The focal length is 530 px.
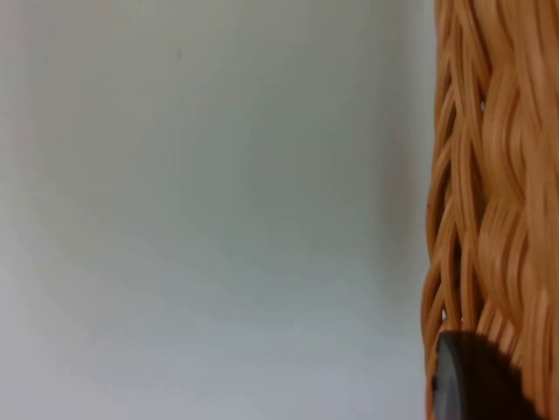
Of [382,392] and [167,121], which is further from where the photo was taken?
[382,392]

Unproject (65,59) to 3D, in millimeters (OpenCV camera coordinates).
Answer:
(-110, -81, 274)

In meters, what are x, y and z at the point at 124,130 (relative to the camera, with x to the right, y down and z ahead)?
(-0.084, -0.047, 0.286)

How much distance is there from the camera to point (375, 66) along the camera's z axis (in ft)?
1.08

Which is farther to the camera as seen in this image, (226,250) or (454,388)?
(226,250)

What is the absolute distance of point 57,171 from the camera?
276mm

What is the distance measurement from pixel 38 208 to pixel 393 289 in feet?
0.70

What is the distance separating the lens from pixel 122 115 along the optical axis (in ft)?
0.93

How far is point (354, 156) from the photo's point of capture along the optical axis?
1.084ft

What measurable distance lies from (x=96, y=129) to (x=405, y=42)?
7.60 inches

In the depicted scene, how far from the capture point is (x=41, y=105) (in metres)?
0.27

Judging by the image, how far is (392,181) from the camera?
34.0 centimetres

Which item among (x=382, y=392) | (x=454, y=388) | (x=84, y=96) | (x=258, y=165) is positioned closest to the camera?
(x=454, y=388)

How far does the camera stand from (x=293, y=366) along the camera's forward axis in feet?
1.07

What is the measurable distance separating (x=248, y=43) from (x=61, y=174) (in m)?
0.12

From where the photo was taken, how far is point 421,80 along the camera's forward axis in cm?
34.2

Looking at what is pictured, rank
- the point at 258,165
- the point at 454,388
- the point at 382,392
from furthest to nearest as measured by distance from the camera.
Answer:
1. the point at 382,392
2. the point at 258,165
3. the point at 454,388

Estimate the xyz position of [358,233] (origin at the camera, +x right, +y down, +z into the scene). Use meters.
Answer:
(0.047, 0.008, 0.335)

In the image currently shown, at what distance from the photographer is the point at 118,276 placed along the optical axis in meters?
0.29

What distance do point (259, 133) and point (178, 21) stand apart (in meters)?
0.07

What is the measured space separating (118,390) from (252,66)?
0.638 feet

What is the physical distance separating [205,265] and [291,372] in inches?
3.37
